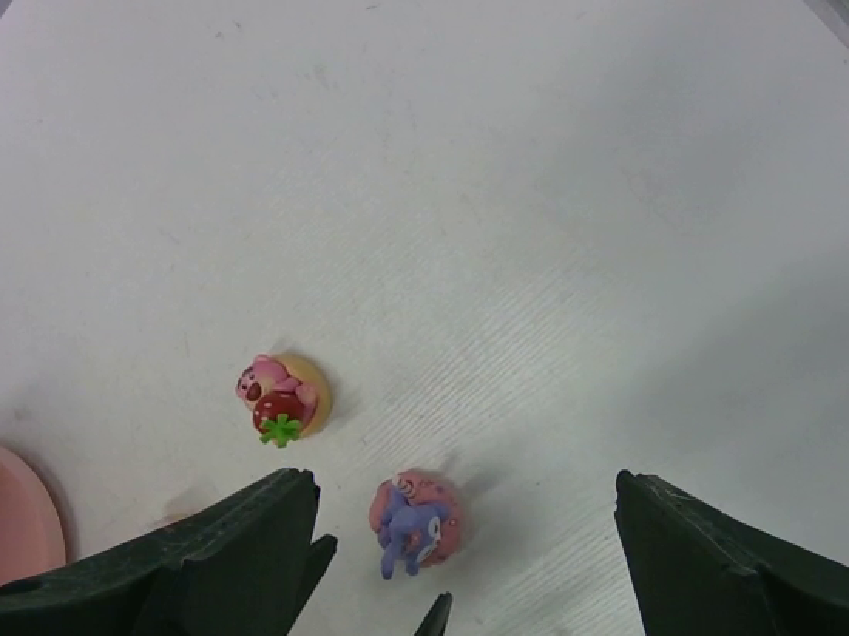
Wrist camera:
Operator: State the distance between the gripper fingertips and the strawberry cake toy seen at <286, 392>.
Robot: Around 266 millimeters, I'd say.
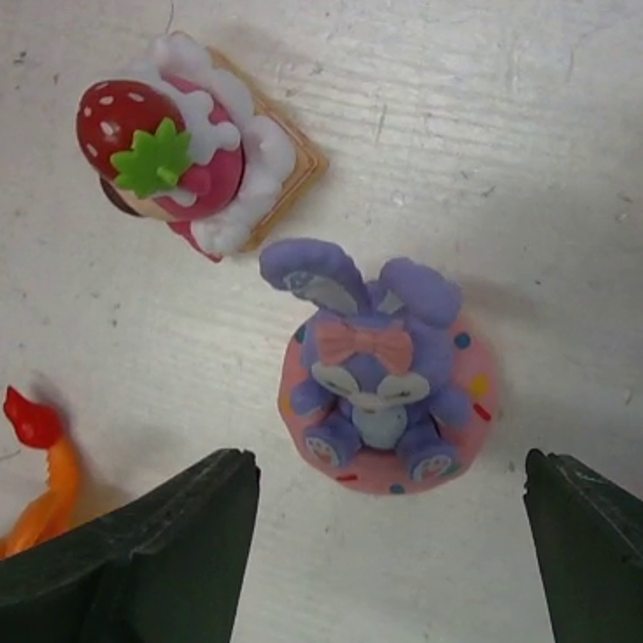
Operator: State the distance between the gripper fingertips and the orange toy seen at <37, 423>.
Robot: Around 130 millimeters, I'd say.
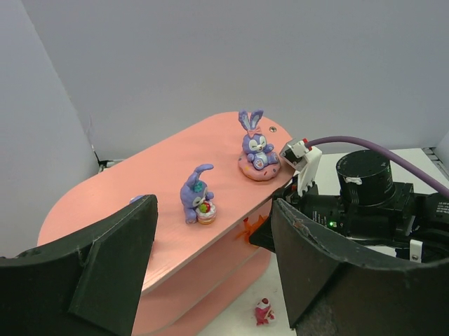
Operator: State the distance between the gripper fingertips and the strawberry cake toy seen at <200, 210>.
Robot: Around 188 millimeters, I'd say.
